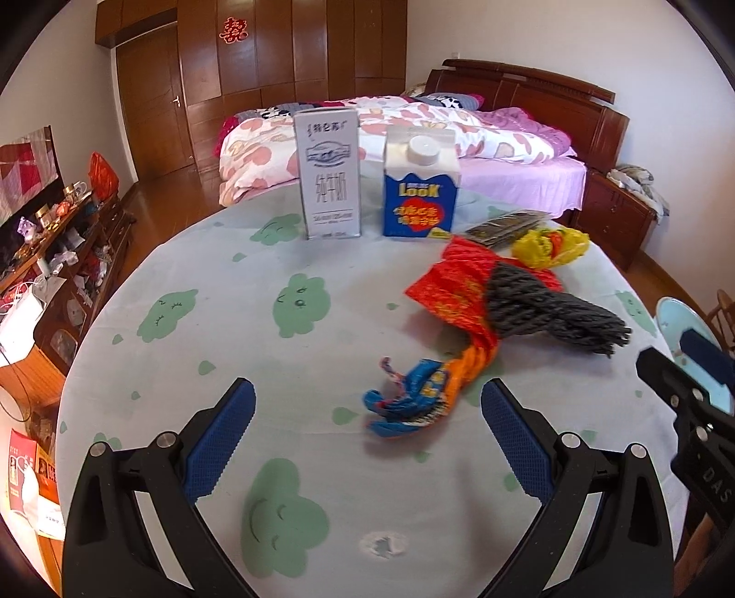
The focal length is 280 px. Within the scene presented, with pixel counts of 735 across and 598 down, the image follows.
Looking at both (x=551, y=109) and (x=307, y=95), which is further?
(x=307, y=95)

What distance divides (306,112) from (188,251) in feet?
0.627

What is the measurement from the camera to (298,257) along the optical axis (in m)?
0.257

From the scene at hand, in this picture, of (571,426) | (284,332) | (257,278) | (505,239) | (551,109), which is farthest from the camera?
(551,109)

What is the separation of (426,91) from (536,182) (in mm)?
2078

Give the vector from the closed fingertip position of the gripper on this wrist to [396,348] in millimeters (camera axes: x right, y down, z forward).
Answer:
(19, -4, 57)

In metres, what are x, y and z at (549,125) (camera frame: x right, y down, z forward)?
(1.304, -1.270, 1.431)

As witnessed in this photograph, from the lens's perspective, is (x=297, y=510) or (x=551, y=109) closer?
(x=297, y=510)

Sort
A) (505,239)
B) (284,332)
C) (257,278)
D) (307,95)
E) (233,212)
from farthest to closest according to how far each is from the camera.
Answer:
1. (307,95)
2. (233,212)
3. (505,239)
4. (257,278)
5. (284,332)

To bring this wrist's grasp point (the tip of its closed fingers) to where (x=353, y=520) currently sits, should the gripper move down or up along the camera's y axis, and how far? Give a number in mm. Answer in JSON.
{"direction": "down", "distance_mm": 73}

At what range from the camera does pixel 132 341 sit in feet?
0.580

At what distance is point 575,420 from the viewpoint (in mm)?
137

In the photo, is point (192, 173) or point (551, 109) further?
point (192, 173)

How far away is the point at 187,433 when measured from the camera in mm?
68

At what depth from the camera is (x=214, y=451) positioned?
0.234 ft

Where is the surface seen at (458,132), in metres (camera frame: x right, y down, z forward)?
(0.363, -0.680, 0.946)

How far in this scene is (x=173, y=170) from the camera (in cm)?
263.8

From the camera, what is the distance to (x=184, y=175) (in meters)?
2.552

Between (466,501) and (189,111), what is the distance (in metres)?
3.440

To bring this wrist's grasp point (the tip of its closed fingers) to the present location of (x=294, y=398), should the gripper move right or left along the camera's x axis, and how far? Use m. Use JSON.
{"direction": "left", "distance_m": 0.044}

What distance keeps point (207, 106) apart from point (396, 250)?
3.220 meters

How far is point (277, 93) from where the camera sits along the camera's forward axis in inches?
93.14

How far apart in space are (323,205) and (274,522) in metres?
0.253

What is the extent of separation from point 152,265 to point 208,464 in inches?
10.90

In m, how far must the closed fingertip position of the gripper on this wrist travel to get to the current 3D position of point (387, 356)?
0.053

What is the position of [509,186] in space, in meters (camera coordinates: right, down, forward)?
(0.607, -0.498, 1.039)

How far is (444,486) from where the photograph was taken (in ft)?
0.397
